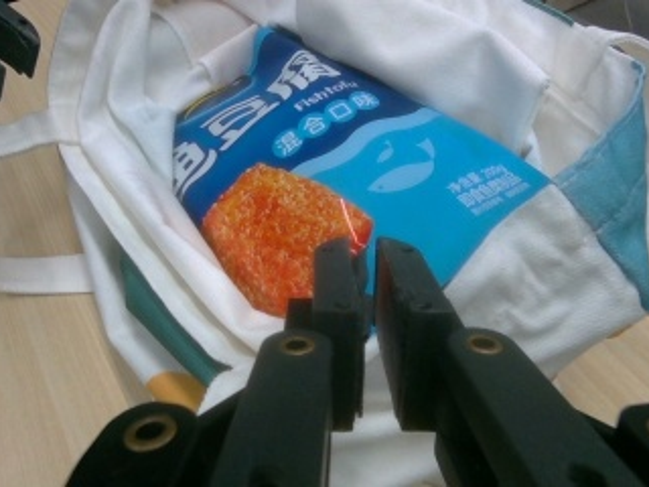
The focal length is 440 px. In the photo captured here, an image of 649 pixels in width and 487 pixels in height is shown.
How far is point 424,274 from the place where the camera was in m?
0.089

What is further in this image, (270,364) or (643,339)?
(643,339)

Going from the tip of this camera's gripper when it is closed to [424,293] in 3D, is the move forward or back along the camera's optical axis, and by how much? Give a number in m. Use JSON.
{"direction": "back", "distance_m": 0.031}

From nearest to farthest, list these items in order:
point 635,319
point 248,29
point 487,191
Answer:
point 635,319 → point 487,191 → point 248,29

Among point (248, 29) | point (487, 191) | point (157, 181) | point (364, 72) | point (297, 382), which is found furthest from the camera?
point (248, 29)

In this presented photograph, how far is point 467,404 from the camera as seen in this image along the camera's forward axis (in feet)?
0.203

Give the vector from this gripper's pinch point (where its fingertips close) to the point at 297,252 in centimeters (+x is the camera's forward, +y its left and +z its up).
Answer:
(6.5, 1.9, 0.5)

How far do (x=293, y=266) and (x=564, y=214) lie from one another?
98 millimetres

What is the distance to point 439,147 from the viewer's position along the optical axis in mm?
194

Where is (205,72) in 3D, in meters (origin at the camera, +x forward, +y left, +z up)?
(0.263, 0.071, 0.103)

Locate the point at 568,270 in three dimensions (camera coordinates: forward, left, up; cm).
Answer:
(14.5, -8.1, -0.9)

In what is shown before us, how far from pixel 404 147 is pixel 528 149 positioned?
0.059 meters

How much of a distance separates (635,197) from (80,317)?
26.9 centimetres

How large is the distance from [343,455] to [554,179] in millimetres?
112

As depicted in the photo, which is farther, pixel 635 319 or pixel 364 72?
pixel 364 72

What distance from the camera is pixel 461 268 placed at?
140mm

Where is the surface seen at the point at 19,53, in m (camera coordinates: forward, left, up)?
(0.190, 0.133, 0.083)

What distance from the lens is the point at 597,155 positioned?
0.472 feet

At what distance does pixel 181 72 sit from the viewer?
26.2 centimetres

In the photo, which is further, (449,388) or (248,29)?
(248,29)

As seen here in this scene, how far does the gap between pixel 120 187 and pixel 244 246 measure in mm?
60

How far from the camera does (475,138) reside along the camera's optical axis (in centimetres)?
20.2

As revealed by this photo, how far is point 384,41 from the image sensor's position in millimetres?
229

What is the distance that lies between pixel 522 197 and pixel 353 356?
0.134 meters

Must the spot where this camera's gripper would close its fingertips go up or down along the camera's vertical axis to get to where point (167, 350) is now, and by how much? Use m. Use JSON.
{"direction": "down", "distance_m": 0.035}

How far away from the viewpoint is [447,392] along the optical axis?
72mm

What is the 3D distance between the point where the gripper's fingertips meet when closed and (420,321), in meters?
0.038
